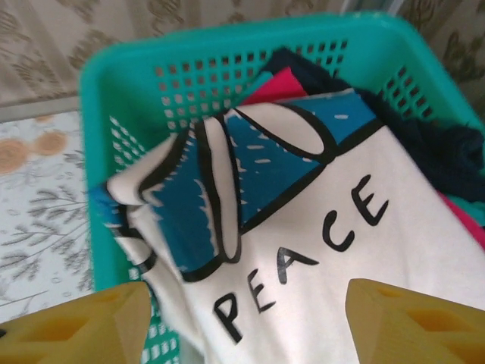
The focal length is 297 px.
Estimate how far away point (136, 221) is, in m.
0.164
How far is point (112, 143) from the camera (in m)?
0.189
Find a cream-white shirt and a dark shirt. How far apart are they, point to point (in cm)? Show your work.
Cream-white shirt: at (357, 250), depth ≈ 17.4 cm
Dark shirt: at (443, 148), depth ≈ 19.9 cm
Gap across the image ≈ 9.4 cm
Depth gap = 19.9 - 17.4 = 2.5 cm
Total distance = sqrt(gap across the image^2 + depth gap^2) = sqrt(9.4^2 + 2.5^2) = 9.7 cm
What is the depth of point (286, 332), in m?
0.172
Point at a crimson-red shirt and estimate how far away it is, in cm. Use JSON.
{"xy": [277, 82], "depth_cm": 23.4}
